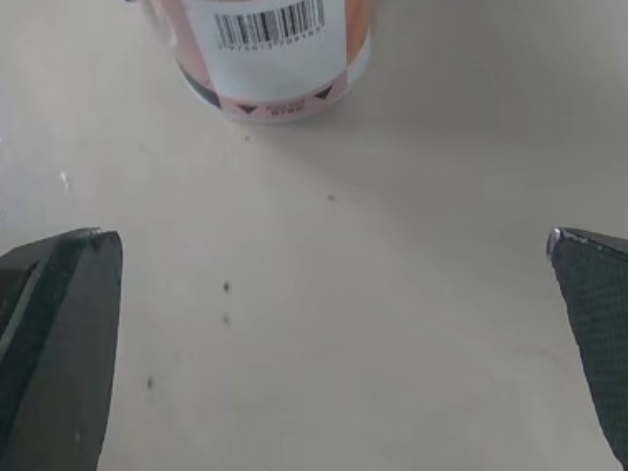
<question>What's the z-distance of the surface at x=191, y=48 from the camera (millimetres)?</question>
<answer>159 millimetres</answer>
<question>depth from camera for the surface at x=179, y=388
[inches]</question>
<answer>6.4 inches</answer>
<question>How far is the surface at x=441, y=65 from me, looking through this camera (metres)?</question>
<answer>0.197 metres</answer>
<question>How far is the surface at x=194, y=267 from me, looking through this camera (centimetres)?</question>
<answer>17.4 centimetres</answer>
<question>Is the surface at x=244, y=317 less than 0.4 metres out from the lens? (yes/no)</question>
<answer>Yes</answer>
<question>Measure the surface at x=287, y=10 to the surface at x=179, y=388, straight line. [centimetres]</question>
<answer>9.5 centimetres</answer>
